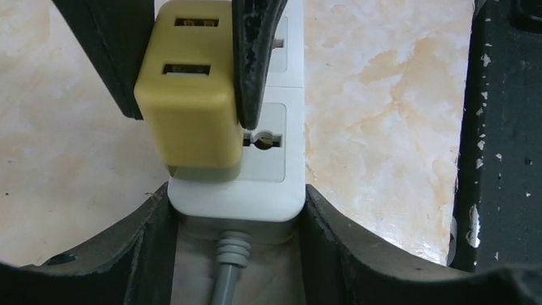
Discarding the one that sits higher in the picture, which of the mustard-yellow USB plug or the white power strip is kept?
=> the white power strip
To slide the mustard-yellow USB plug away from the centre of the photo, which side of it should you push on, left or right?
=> right
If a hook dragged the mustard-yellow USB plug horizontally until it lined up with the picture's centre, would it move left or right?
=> right
